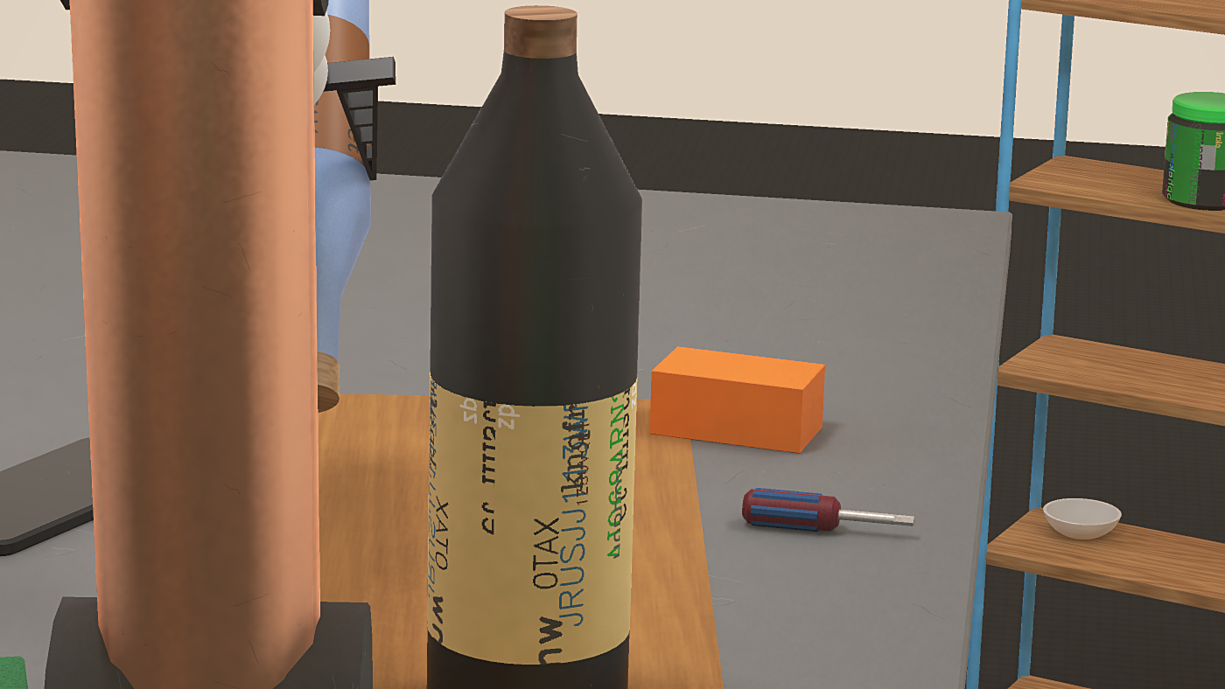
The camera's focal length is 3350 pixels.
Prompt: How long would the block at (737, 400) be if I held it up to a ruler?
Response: 0.3 ft

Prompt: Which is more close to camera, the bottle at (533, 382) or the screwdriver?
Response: the bottle

